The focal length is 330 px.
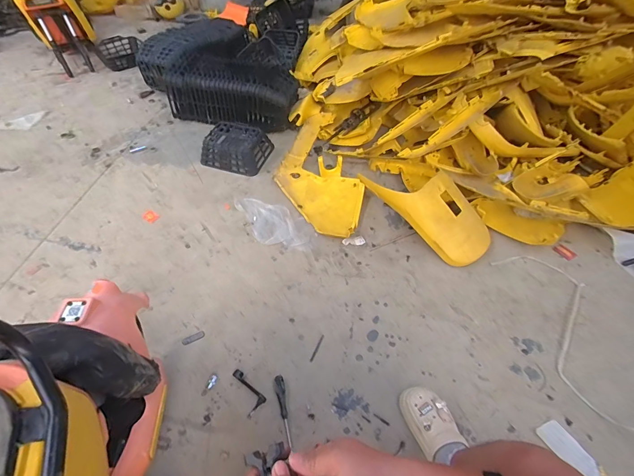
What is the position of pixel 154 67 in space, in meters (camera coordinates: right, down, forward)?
(-0.951, -0.993, 1.900)

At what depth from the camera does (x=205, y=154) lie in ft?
5.193

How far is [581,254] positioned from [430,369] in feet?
2.756

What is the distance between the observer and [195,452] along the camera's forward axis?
851mm

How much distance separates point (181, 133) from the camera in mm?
1792

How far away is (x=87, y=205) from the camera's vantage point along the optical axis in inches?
55.97

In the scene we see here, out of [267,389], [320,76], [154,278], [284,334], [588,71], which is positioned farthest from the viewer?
[320,76]

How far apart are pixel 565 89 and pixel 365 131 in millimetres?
862

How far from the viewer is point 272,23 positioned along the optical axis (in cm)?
233.3

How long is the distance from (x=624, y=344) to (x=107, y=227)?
193.1 cm

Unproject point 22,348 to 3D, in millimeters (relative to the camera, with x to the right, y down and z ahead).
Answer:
(-353, 133, 389)

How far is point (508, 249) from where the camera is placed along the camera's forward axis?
1257 mm

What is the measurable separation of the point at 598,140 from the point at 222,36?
7.012 ft

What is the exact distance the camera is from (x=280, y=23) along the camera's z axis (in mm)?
2312

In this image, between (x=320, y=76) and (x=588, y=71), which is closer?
(x=588, y=71)

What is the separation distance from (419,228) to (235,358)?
30.90 inches

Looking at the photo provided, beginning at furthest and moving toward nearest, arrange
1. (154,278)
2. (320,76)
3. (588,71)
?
(320,76)
(588,71)
(154,278)

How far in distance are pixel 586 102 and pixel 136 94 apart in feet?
7.934

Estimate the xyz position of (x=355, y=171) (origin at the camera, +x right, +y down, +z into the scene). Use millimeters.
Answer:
(187, -322, 1573)

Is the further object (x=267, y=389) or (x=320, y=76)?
(x=320, y=76)

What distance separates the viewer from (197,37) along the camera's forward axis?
1996 millimetres

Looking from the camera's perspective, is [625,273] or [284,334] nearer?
[284,334]

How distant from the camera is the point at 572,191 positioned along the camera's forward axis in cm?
143.5
